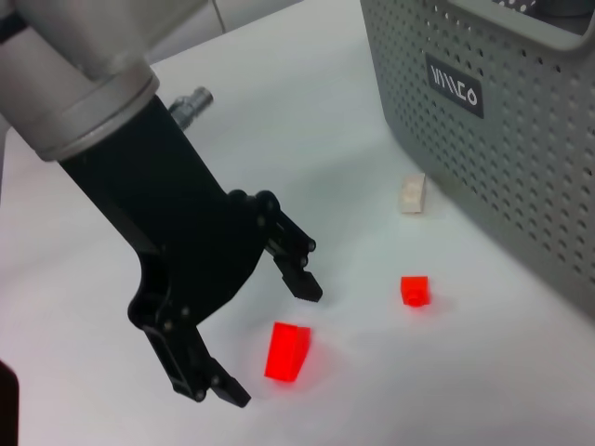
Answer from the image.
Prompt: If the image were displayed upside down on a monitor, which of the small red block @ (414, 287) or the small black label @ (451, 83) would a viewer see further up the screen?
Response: the small red block

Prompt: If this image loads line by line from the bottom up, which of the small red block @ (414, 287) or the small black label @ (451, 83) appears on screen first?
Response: the small red block

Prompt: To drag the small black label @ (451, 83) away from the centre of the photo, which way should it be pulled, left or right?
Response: right

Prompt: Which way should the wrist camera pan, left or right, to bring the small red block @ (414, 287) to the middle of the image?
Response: right

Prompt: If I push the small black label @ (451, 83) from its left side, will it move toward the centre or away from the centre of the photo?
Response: away from the centre

